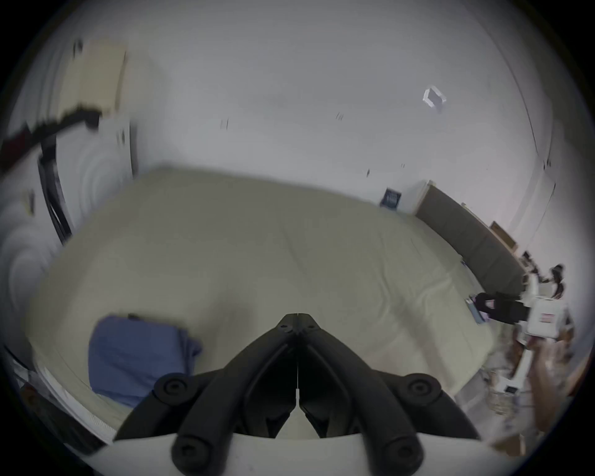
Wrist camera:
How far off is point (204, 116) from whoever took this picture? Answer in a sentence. The estimated depth of point (204, 116) from the camera is 757mm.
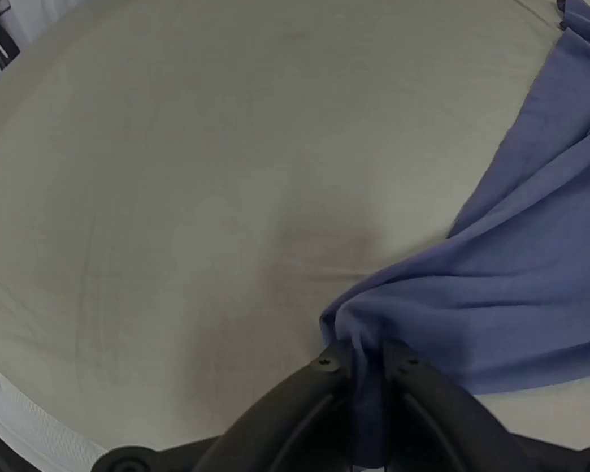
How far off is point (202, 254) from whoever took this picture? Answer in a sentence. The estimated depth of point (202, 254) from the camera is 156mm.
